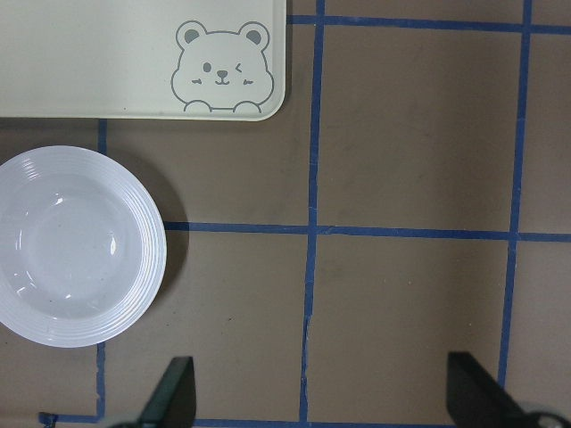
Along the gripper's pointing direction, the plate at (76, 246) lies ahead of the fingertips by 320 millimeters.
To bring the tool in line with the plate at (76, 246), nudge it left.
